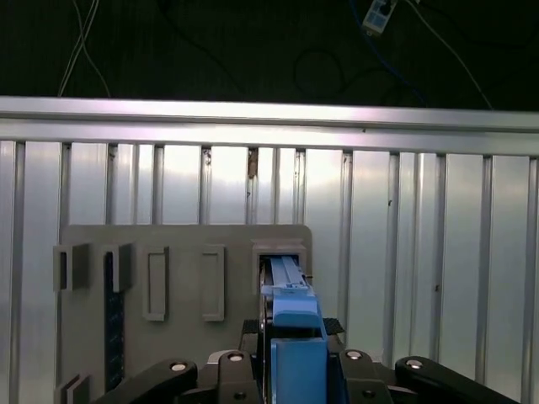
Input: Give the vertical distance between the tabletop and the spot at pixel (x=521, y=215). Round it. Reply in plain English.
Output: Its height is 0.00 m.
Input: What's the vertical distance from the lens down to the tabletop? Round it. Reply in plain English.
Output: It's 0.28 m up.
